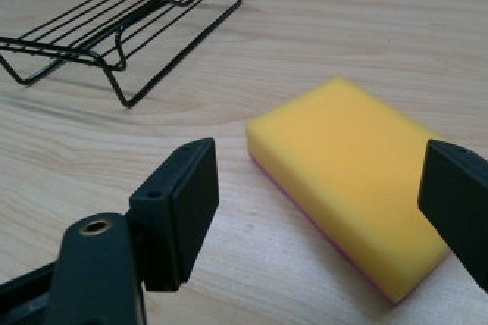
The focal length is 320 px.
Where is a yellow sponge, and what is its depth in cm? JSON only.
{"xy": [337, 146], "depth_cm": 15.5}
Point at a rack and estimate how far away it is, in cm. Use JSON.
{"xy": [122, 5], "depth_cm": 37.0}
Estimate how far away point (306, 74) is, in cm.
25.3
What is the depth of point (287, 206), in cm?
16.7
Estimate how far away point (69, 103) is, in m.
0.242
